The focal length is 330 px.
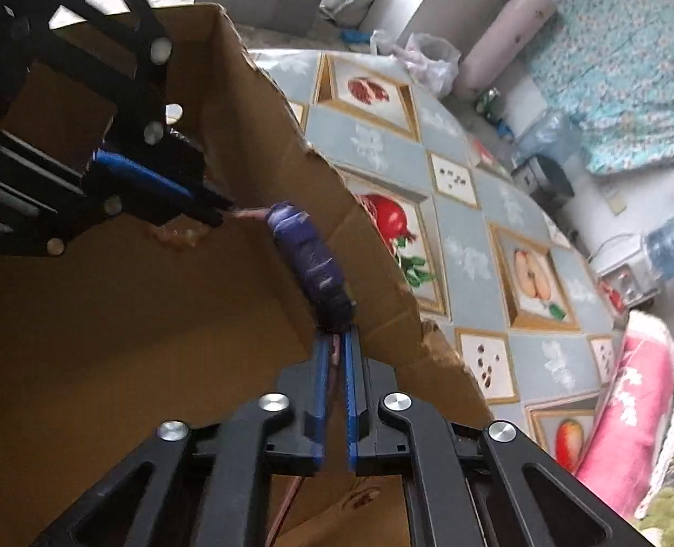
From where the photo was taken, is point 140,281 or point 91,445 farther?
point 140,281

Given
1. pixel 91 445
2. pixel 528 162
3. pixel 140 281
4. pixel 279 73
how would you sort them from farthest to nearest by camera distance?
1. pixel 528 162
2. pixel 279 73
3. pixel 140 281
4. pixel 91 445

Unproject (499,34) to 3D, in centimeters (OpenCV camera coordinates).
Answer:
(75.9, -110.6, 111.5)

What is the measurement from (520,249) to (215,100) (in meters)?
0.343

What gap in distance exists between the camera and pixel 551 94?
119.6cm

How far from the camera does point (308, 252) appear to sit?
0.357 feet

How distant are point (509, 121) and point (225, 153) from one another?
173.4cm

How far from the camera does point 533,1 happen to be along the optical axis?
0.900 metres

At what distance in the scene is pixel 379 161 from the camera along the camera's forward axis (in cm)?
31.0

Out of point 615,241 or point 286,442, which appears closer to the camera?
point 286,442

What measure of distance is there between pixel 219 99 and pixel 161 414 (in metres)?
0.199

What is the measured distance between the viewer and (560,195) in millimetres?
1122

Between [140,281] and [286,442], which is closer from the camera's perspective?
[286,442]

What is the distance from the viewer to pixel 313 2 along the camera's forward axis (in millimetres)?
1046

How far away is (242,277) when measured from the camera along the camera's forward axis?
0.711 ft

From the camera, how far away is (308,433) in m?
0.070

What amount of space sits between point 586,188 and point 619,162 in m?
0.241

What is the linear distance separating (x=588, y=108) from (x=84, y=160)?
1.765m

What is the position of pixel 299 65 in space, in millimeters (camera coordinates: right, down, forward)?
(-45, -242, 333)

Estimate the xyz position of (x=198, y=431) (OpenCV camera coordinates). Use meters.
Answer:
(-0.033, 0.038, 0.068)

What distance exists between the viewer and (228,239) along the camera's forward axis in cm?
22.2

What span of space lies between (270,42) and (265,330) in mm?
1268

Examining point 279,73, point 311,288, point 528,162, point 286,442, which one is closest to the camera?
point 286,442
